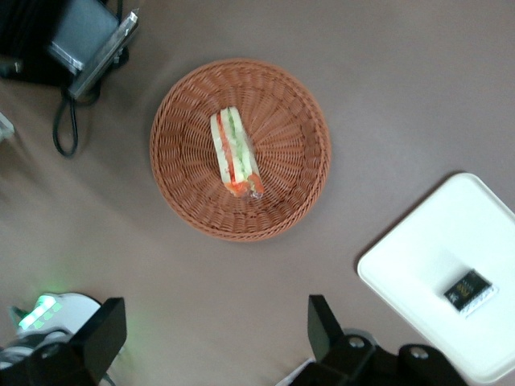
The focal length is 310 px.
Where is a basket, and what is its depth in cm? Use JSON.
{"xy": [298, 137], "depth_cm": 53.2}
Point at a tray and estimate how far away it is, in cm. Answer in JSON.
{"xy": [418, 266], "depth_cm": 57.6}
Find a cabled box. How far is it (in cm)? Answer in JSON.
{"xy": [84, 36], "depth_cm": 47.4}
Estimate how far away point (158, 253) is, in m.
0.622
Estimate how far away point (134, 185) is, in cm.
59.2
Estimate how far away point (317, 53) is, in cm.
50.8
